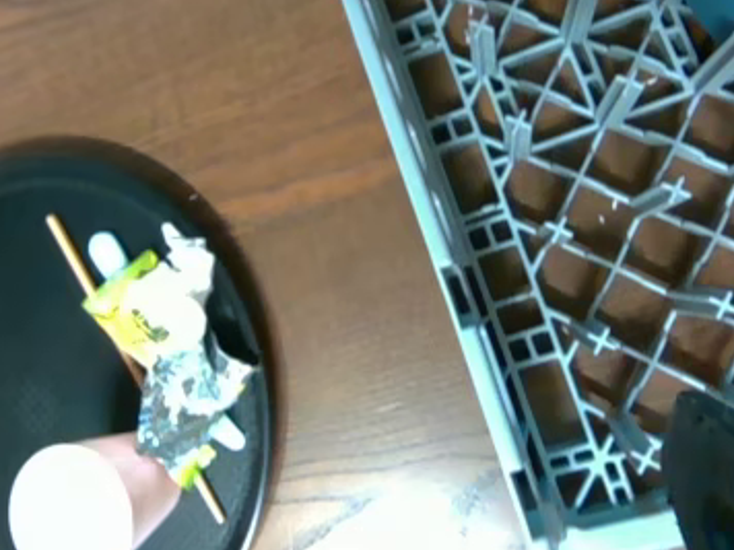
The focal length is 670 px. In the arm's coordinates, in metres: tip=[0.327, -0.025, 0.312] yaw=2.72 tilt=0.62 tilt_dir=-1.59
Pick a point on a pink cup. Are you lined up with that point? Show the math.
Pink cup: pixel (93, 495)
Going straight down, the gripper lands at: (456, 346)
Gap right in the picture ≈ -0.195 m
Gap up in the picture ≈ -0.086 m
Picture right, in the arm's axes = (cos(yaw), sin(yaw)) = (cos(2.72), sin(2.72)) = (-0.912, 0.409)
Picture up, in the arm's axes = (-sin(yaw), cos(yaw)) = (-0.409, -0.912)
Move = gap right × picture right + gap up × picture up = -0.195 × (-0.912, 0.409) + (-0.086) × (-0.409, -0.912) = (0.213, -0.001) m
New position = tip + move = (0.327, -0.025) + (0.213, -0.001) = (0.540, -0.026) m
Length of the move = √(0.213² + (-0.001)²) = 0.213 m
Lined up (within 0.02 m)? 0.213 ≥ 0.02, so no
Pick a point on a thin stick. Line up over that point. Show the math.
Thin stick: pixel (52, 219)
Going straight down, the gripper lands at: (456, 346)
Gap right in the picture ≈ -0.289 m
Gap up in the picture ≈ 0.075 m
Picture right, in the arm's axes = (cos(yaw), sin(yaw)) = (cos(2.72), sin(2.72)) = (-0.912, 0.409)
Picture up, in the arm's axes = (-sin(yaw), cos(yaw)) = (-0.409, -0.912)
Move = gap right × picture right + gap up × picture up = -0.289 × (-0.912, 0.409) + 0.075 × (-0.409, -0.912) = (0.233, -0.187) m
New position = tip + move = (0.327, -0.025) + (0.233, -0.187) = (0.560, -0.212) m
Length of the move = √(0.233² + (-0.187)²) = 0.299 m
Already lined up (within 0.02 m)? 0.299 ≥ 0.02, so no
